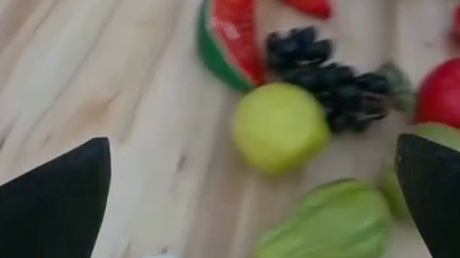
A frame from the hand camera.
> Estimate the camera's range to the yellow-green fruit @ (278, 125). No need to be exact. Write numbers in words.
Three hundred nineteen millimetres.
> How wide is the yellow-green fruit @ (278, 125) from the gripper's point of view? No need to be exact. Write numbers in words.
Seventy-three millimetres.
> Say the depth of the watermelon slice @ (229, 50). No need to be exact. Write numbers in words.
Three hundred ninety-five millimetres.
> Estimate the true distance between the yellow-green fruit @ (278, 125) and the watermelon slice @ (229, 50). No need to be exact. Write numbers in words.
One hundred four millimetres.
